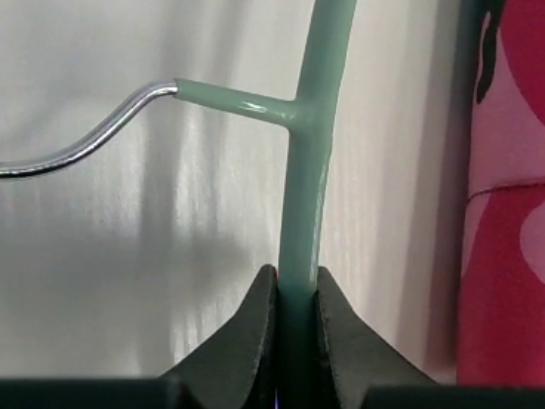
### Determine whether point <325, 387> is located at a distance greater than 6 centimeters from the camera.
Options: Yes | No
Yes

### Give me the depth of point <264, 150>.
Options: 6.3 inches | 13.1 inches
6.3 inches

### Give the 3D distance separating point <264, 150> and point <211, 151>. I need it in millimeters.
16 millimeters

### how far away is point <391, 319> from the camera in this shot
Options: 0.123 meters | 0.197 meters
0.197 meters

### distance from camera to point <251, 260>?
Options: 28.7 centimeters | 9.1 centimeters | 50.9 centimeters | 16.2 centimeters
16.2 centimeters

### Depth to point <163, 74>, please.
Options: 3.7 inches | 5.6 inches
5.6 inches

